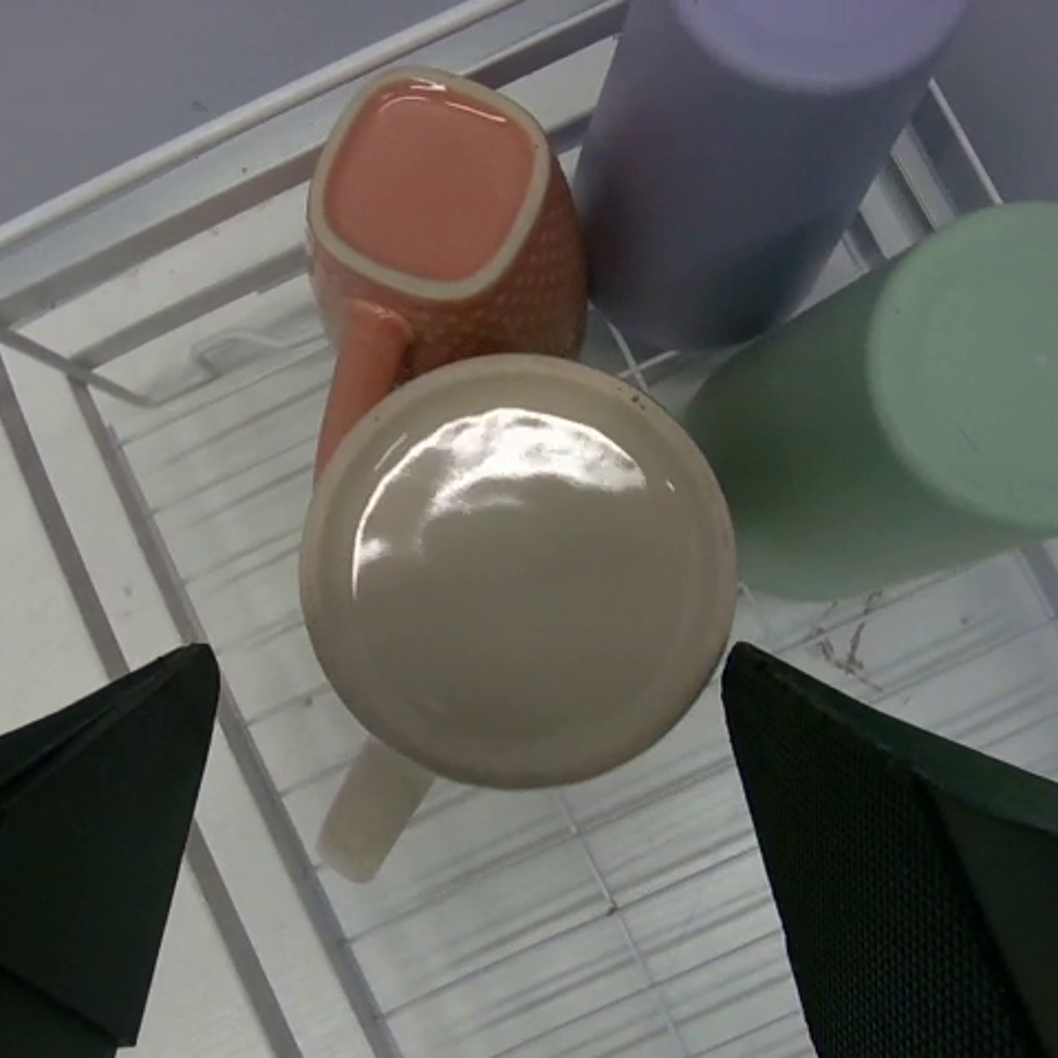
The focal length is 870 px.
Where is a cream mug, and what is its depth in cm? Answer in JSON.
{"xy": [514, 563], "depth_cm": 14.4}
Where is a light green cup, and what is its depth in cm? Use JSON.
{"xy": [955, 413], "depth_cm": 15.3}
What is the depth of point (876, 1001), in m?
0.092
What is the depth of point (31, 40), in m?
0.264
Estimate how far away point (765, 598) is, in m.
0.324
